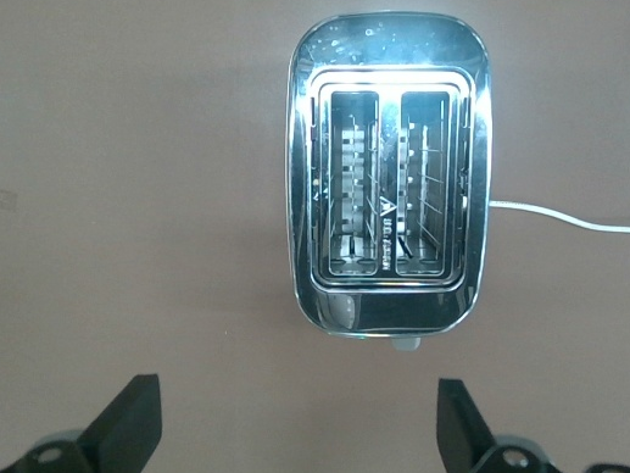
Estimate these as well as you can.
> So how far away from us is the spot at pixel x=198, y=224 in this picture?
Roughly 558 millimetres.
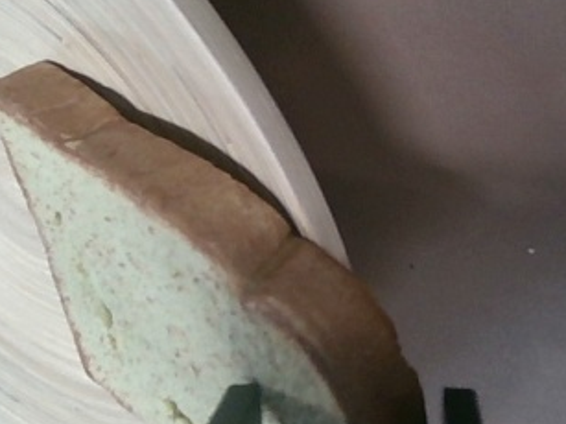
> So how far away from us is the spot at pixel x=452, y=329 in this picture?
Roughly 208 millimetres.
